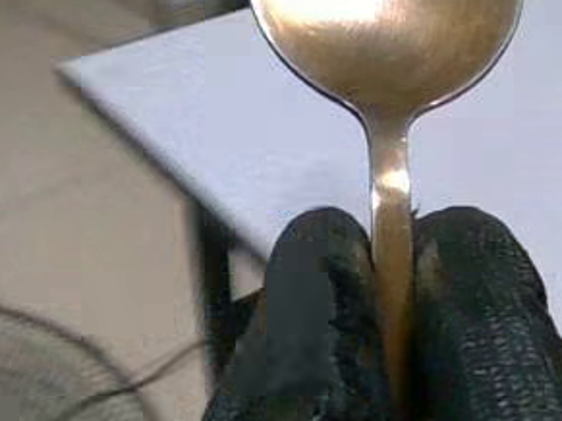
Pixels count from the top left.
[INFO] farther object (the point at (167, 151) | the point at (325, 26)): The point at (167, 151)
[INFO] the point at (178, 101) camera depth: 456 millimeters
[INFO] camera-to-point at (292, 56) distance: 118 millimeters
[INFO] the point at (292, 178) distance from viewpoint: 389 millimeters
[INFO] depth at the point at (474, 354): 67 millimeters
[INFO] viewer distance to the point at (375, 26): 116 millimeters
